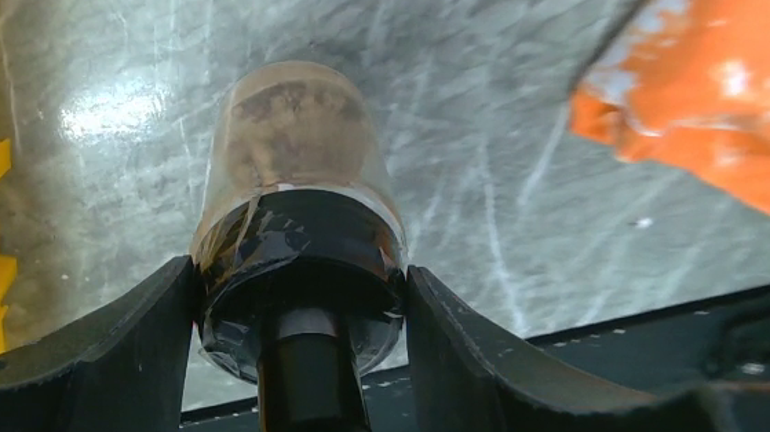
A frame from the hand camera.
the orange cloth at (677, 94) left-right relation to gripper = right
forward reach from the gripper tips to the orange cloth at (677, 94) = 4 inches
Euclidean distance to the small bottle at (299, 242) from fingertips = 1 inch
